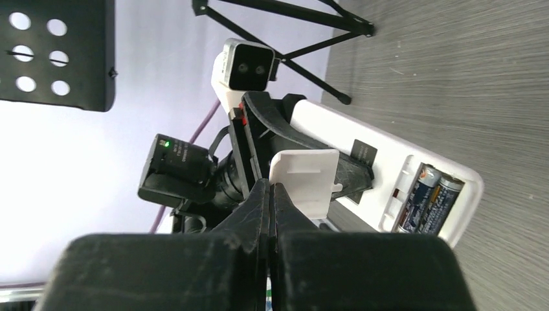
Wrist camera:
### Say the depth of the point at (127, 168). Roughly is fine.
66 cm

### Is the point at (291, 158) more remote from the camera than the point at (362, 113)? (Y/N)
N

### Depth check: which is nearer the camera, the point at (497, 107) or the point at (363, 90)?
The point at (497, 107)

### Which one is less deep in the scene, the point at (148, 52) or the point at (512, 230)?
The point at (512, 230)

### how far the point at (362, 113) from the point at (363, 90)
Roughly is fine.
4 cm

### How distant is the point at (291, 158) from the point at (512, 230)? Roughly is fine.
25 cm

